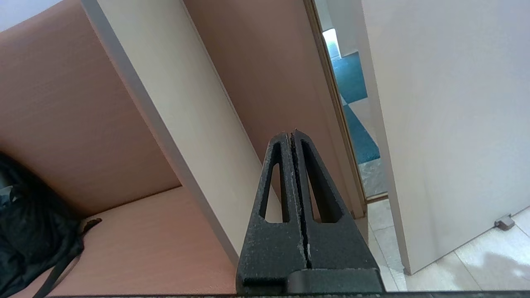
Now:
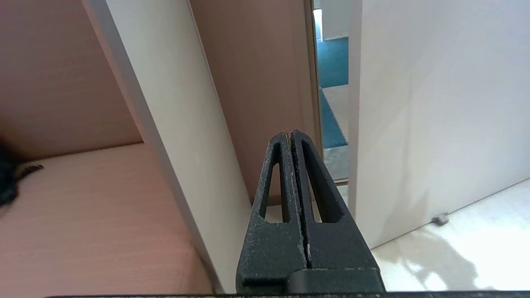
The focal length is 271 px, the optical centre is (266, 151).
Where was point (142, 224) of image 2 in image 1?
[190, 263]
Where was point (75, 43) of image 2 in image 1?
[117, 107]
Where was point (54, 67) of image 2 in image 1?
[102, 130]
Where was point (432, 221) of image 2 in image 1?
[495, 225]
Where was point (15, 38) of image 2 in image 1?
[71, 112]
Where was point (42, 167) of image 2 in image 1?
[101, 220]
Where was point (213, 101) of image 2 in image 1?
[241, 136]
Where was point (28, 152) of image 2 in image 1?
[88, 208]
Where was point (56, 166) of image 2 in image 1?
[111, 217]
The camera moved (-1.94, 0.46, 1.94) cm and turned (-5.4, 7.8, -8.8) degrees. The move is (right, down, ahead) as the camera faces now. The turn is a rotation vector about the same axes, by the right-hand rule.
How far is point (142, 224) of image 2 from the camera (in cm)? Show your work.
In image 1: (190, 263)
Lens distortion: small
With the camera's turn undone = (190, 263) rotated by (5.4, -7.8, 8.8) degrees = (137, 223)
Disparity in x = 137 - 142 = -5 px, too small to triangulate
Depth ≈ 57.5 cm
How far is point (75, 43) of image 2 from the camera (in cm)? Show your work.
In image 1: (117, 107)
Lens distortion: small
With the camera's turn undone = (117, 107) rotated by (5.4, -7.8, 8.8) degrees = (72, 47)
Disparity in y = 47 - 43 = 4 px, too small to triangulate
Depth ≈ 75.4 cm
